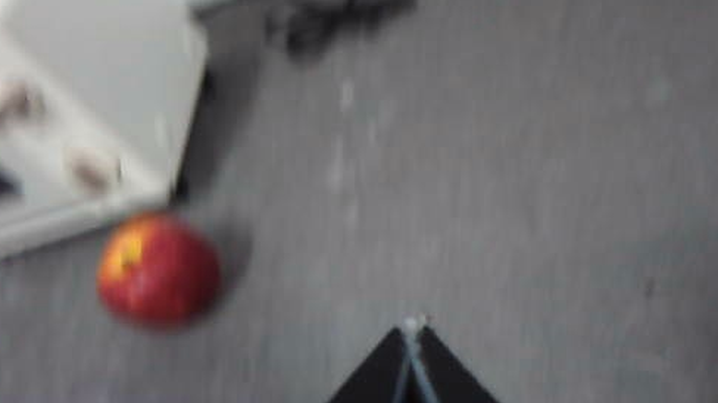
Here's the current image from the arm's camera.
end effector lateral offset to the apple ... left: 160 mm
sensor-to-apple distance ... 421 mm
